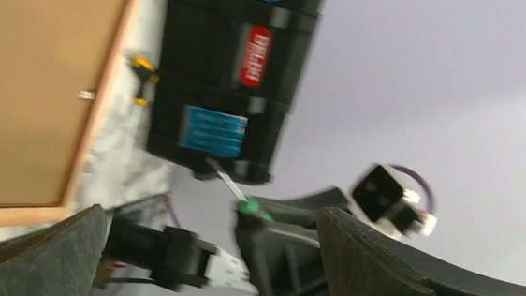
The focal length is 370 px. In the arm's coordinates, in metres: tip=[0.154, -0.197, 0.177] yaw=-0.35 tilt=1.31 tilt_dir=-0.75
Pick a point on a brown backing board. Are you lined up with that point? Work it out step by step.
Brown backing board: pixel (30, 18)
Where the gripper would land if lowered straight down: left of the image
Error right in the image: about 0.103 m
Error up in the image: about -0.051 m
Image right, in the arm's axes = (cos(yaw), sin(yaw)) = (cos(-0.35), sin(-0.35)) = (0.939, -0.343)
Image up, in the arm's axes = (-sin(yaw), cos(yaw)) = (0.343, 0.939)
Move = error right * image right + error up * image up = 0.103 * (0.939, -0.343) + (-0.051) * (0.343, 0.939) = (0.079, -0.083) m
Target = tip + move = (0.154, -0.197) + (0.079, -0.083) = (0.233, -0.280) m
Length of the move = sqrt(0.079^2 + (-0.083)^2) = 0.115 m
Lined up (within 0.02 m)? 0.115 >= 0.02, so no
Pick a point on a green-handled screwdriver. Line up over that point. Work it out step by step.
Green-handled screwdriver: pixel (248, 205)
Where the gripper would land if lowered straight down: left of the image
Error right in the image: about 0.026 m
Error up in the image: about -0.078 m
Image right, in the arm's axes = (cos(yaw), sin(yaw)) = (cos(-0.35), sin(-0.35)) = (0.939, -0.343)
Image up, in the arm's axes = (-sin(yaw), cos(yaw)) = (0.343, 0.939)
Move = error right * image right + error up * image up = 0.026 * (0.939, -0.343) + (-0.078) * (0.343, 0.939) = (-0.002, -0.082) m
Target = tip + move = (0.154, -0.197) + (-0.002, -0.082) = (0.152, -0.279) m
Length of the move = sqrt((-0.002)^2 + (-0.082)^2) = 0.082 m
Lined up before moving (within 0.02 m)? 0.082 >= 0.02, so no
